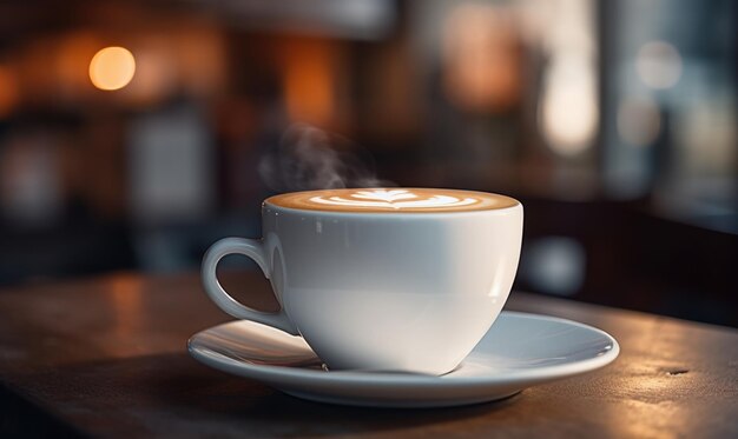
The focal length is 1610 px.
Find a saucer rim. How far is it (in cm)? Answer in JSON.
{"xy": [403, 378], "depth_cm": 53.8}
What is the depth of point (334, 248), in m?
0.57
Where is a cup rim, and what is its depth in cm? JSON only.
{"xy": [396, 213], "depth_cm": 56.9}
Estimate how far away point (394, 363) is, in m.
0.59
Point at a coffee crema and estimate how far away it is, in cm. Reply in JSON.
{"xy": [391, 201], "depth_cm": 60.0}
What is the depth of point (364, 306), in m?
0.57
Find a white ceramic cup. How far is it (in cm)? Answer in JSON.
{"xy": [381, 281], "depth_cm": 57.1}
